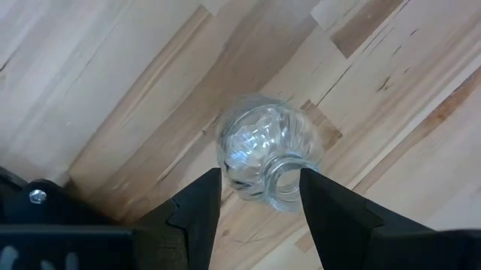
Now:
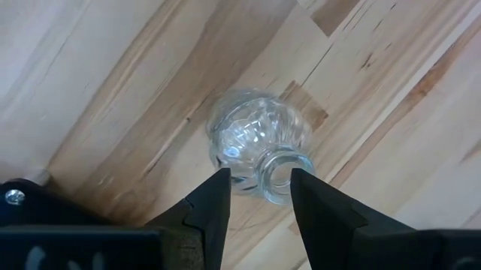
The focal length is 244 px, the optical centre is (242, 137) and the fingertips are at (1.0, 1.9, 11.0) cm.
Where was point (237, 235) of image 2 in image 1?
[245, 248]
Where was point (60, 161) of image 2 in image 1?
[81, 164]
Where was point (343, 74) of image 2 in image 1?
[359, 95]
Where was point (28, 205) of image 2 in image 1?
[49, 204]
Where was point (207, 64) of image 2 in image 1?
[226, 79]
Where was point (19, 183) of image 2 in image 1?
[42, 183]
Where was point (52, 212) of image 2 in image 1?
[69, 213]
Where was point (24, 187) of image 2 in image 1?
[46, 187]
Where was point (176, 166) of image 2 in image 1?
[189, 175]
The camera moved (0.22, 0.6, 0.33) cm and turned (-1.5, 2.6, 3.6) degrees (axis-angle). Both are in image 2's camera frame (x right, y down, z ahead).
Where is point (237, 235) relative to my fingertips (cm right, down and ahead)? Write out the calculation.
Match in image 1: (245, 248)
Lens distortion: small
Corrected for the turn = (245, 248) rotated by (1.5, -2.6, -3.6) degrees = (241, 240)
Shift in y = 240 − 235 = 5 px, too small to triangulate
Depth by eye ≈ 20.7 cm
Right of the camera = (x − centre x) × depth / focal length = (237 − 242) × 20.7 / 244 = -0.4 cm
Down from the camera = (y − centre y) × depth / focal length = (235 − 137) × 20.7 / 244 = 8.3 cm
Offset = (right, down, depth) − fingertips = (-0.4, 8.3, 20.7) − (1.0, 1.9, 11.0) = (-1.4, 6.4, 9.7) cm
Between the fingers? no
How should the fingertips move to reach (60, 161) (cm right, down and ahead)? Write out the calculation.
Match in image 1: (81, 164)
Lens distortion: small
Corrected for the turn = (81, 164) rotated by (1.5, -2.6, -3.6) degrees = (67, 169)
Shift in y = 169 − 161 = 8 px, too small to triangulate
Depth by eye ≈ 15.9 cm
Right of the camera = (x − centre x) × depth / focal length = (60 − 242) × 15.9 / 244 = -11.9 cm
Down from the camera = (y − centre y) × depth / focal length = (161 − 137) × 15.9 / 244 = 1.6 cm
Offset = (right, down, depth) − fingertips = (-11.9, 1.6, 15.9) − (1.0, 1.9, 11.0) = (-12.9, -0.3, 4.9) cm
Between the fingers? no
